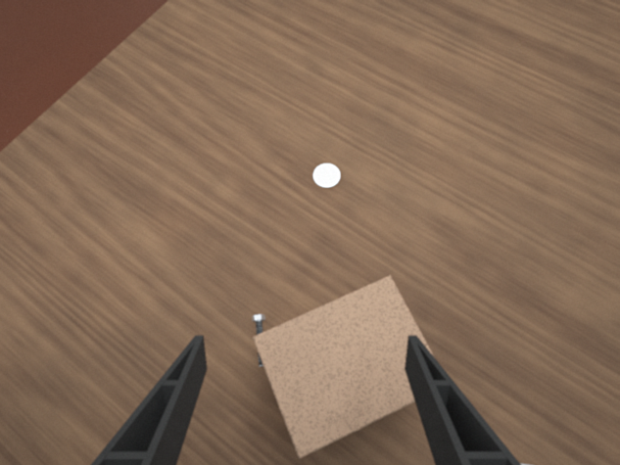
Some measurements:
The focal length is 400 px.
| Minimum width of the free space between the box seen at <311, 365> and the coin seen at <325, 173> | 11.6 centimetres |
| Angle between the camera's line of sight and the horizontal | 68 degrees |
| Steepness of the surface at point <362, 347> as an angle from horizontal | 0 degrees |
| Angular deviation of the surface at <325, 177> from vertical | 90 degrees |
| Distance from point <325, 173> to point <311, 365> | 20.1 centimetres |
